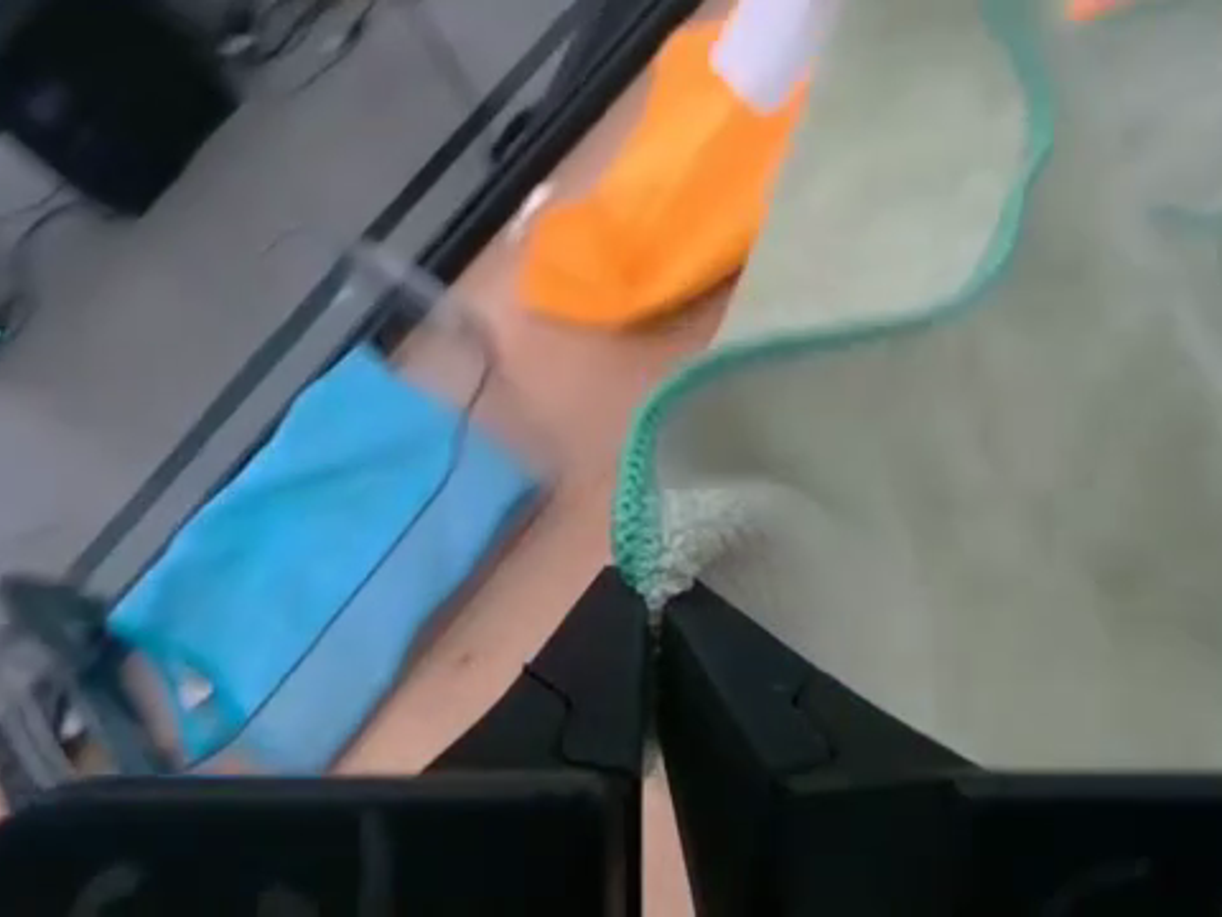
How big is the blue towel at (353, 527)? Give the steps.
Physical size ≈ 21.2 cm
Endpoints: (180, 737), (450, 411)
Apparent size = √((450 − 180)² + (737 − 411)²) = 423 px
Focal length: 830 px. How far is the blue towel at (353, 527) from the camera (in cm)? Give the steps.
Depth = focal length × physical size ÷ apparent size = 830 × 21.2 ÷ 423 = 41.6 cm
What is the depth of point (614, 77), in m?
0.511
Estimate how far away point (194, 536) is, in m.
0.438
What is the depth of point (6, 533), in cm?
183.7
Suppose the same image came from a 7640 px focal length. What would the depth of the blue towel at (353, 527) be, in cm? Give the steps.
Depth = focal length × physical size ÷ apparent size = 7640 × 21.2 ÷ 423 = 382.9 cm
